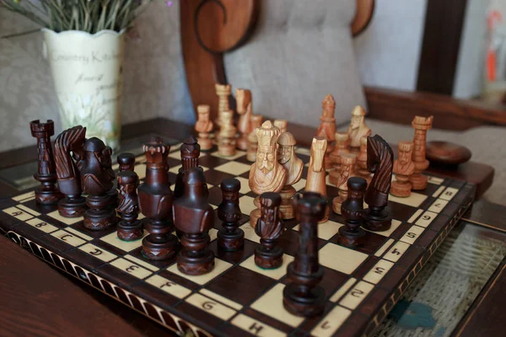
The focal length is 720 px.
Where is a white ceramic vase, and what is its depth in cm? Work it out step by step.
Pixel: (88, 80)
Edge pixels: (74, 30), (113, 148)
Size in pixels = sqrt((113 - 74)**2 + (148 - 30)**2) = 124 px
Real size ~ 17.4 cm
Depth = focal length * real size / size in pixels = 720 * 17.4 / 124 = 101.0 cm
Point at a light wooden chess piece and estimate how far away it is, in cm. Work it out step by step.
Pixel: (266, 168)
Edge pixels: (254, 227), (271, 122)
Size in pixels = sqrt((271 - 254)**2 + (227 - 122)**2) = 106 px
Real size ~ 11.8 cm
Depth = focal length * real size / size in pixels = 720 * 11.8 / 106 = 80.2 cm
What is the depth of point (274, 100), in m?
1.364
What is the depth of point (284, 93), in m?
1.395
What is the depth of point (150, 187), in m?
0.743
